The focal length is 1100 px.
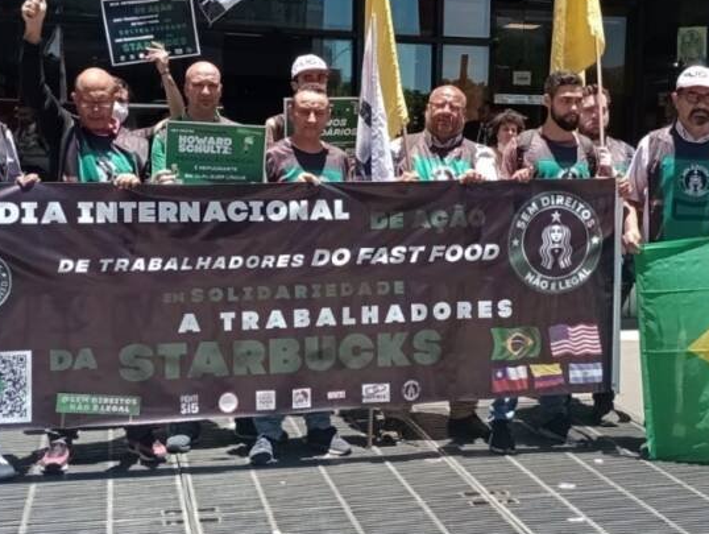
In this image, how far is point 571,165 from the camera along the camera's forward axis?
5.98m

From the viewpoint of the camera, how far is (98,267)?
5.32m

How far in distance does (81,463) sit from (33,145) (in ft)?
17.0

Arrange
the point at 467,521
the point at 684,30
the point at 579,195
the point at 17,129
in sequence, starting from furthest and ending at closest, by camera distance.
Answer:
the point at 684,30
the point at 17,129
the point at 579,195
the point at 467,521

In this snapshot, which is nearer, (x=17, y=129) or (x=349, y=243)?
(x=349, y=243)

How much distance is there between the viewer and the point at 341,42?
11773mm

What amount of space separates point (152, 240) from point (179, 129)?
0.55 meters

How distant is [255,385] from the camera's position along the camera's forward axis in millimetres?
5492

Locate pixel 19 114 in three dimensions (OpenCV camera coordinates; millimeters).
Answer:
(-3208, -1471, 10670)

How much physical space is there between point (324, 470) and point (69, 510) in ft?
4.10

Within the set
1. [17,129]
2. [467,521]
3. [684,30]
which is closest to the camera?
[467,521]

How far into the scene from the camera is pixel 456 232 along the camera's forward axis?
222 inches

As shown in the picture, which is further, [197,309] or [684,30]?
[684,30]

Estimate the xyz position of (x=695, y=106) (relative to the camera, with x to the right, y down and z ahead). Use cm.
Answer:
(178, -84, 563)

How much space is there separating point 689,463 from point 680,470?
10cm

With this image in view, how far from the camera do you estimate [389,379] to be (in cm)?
562

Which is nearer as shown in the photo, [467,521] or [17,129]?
[467,521]

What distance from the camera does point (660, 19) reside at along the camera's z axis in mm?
16523

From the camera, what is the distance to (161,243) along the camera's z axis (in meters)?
5.38

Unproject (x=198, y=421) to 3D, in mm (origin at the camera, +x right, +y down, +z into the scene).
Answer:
(-758, 749, 5459)

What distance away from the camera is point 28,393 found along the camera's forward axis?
5.28 metres

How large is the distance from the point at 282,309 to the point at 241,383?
0.41 meters

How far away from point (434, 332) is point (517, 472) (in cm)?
81
